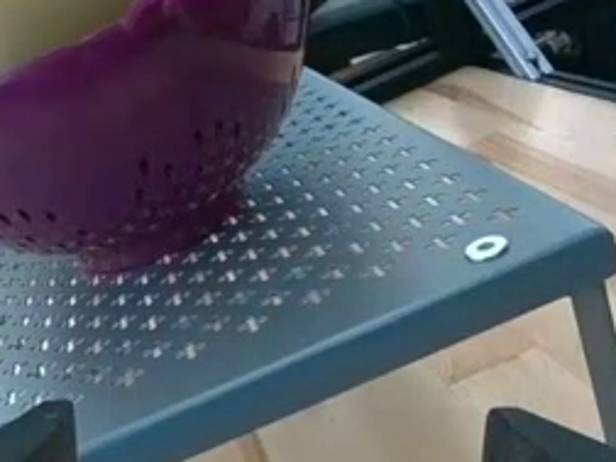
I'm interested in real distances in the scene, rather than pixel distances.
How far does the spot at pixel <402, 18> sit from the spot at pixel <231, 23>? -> 80.4 centimetres
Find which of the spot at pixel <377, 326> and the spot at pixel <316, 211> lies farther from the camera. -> the spot at pixel <316, 211>
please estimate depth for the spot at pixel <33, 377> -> 21.1 centimetres
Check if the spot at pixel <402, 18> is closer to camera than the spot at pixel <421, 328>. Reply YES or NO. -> NO
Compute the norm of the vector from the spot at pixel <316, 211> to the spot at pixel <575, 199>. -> 31.0 centimetres
